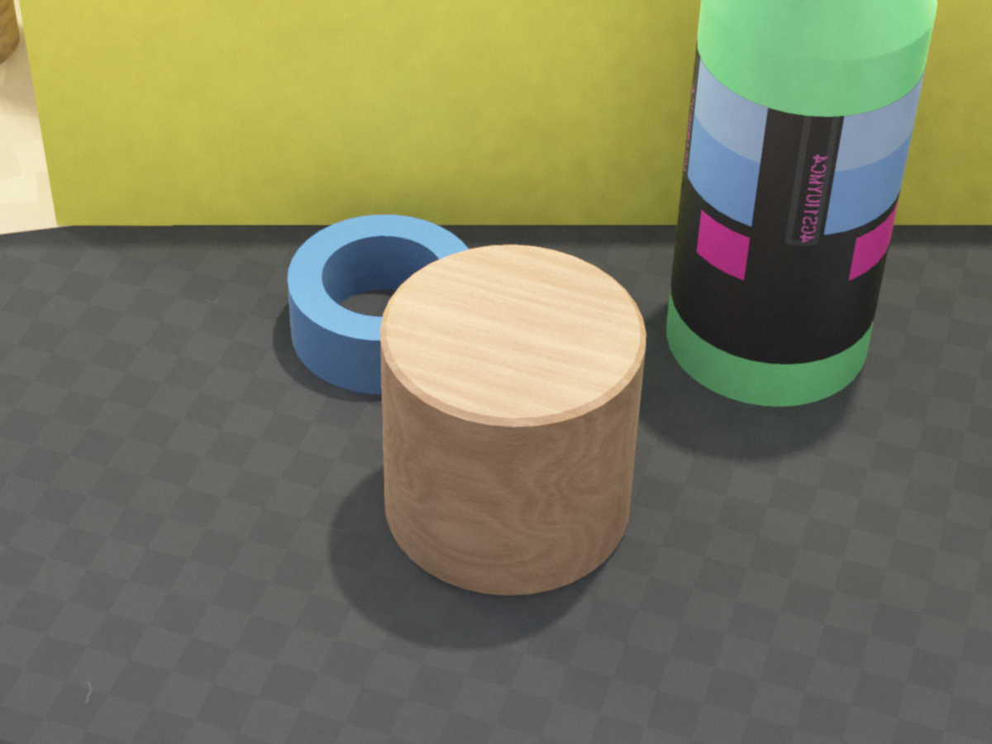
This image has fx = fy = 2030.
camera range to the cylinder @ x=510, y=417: 43.5 centimeters
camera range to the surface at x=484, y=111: 54.4 centimeters
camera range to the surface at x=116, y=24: 52.2 centimeters
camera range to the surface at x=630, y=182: 56.3 centimeters
